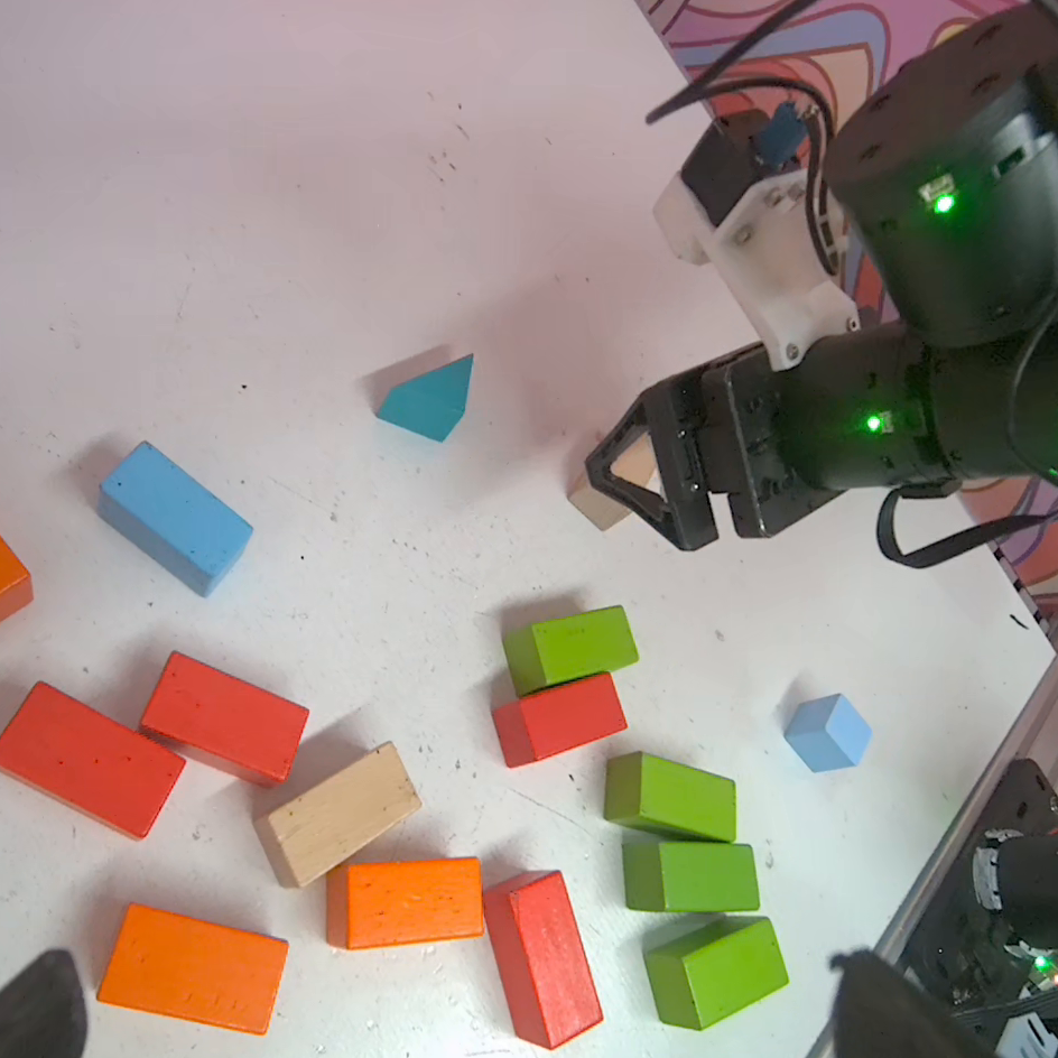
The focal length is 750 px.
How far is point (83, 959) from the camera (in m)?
0.27
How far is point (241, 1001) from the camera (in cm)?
26.5
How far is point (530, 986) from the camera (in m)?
0.31
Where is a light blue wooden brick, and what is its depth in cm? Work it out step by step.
Pixel: (163, 510)
Opposite edges: (113, 470), (231, 565)
Span in the image = sqrt((231 - 113)^2 + (565 - 470)^2) = 151 px
Actual span ≈ 6.0 cm
Depth = focal length * actual span / span in the image = 750 * 6.0 / 151 = 29.8 cm
